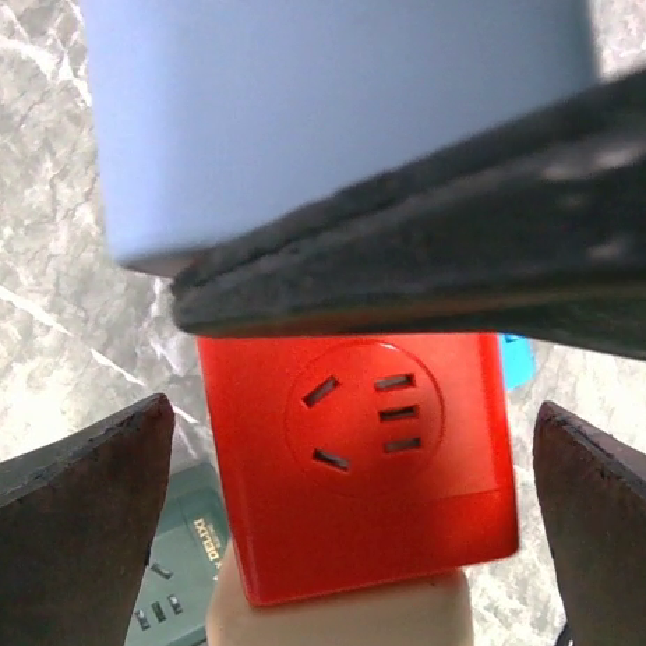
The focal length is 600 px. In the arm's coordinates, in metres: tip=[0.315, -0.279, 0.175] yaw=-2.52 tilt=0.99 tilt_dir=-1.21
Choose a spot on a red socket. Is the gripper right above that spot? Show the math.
Red socket: pixel (360, 475)
Going straight down, the gripper lands at: (353, 409)
Offset right in the image ≈ -0.009 m
Offset up in the image ≈ -0.011 m
Image right, in the arm's axes = (cos(yaw), sin(yaw)) = (cos(-2.52), sin(-2.52)) = (-0.813, -0.582)
Image up, in the arm's axes = (-sin(yaw), cos(yaw)) = (0.582, -0.813)
Move = offset right × image right + offset up × image up = -0.009 × (-0.813, -0.582) + (-0.011) × (0.582, -0.813) = (0.001, 0.014) m
New position = tip + move = (0.315, -0.279) + (0.001, 0.014) = (0.316, -0.265) m
Length of the move = √(0.001² + 0.014²) = 0.014 m
Lined up (within 0.02 m)? 0.014 < 0.02, so yes
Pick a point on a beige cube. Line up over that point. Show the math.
Beige cube: pixel (346, 628)
Going straight down, the gripper lands at: (353, 409)
Offset right in the image ≈ -0.008 m
Offset up in the image ≈ -0.045 m
Image right, in the arm's axes = (cos(yaw), sin(yaw)) = (cos(-2.52), sin(-2.52)) = (-0.813, -0.582)
Image up, in the arm's axes = (-sin(yaw), cos(yaw)) = (0.582, -0.813)
Move = offset right × image right + offset up × image up = -0.008 × (-0.813, -0.582) + (-0.045) × (0.582, -0.813) = (-0.020, 0.041) m
New position = tip + move = (0.315, -0.279) + (-0.020, 0.041) = (0.295, -0.238) m
Length of the move = √((-0.020)² + 0.041²) = 0.046 m
Lined up before moving (within 0.02 m)? 0.046 ≥ 0.02, so no
